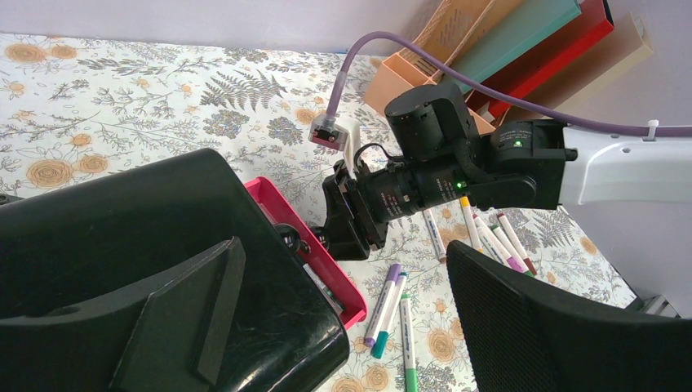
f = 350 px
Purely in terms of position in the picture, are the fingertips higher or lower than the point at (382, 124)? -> lower
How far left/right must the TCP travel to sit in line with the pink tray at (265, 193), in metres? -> 0.083 left
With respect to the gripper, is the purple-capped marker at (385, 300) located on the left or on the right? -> right
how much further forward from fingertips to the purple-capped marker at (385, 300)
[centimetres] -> 10.9
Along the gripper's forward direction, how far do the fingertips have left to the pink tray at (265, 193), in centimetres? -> 15.7
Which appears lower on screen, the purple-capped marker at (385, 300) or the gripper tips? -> the purple-capped marker at (385, 300)
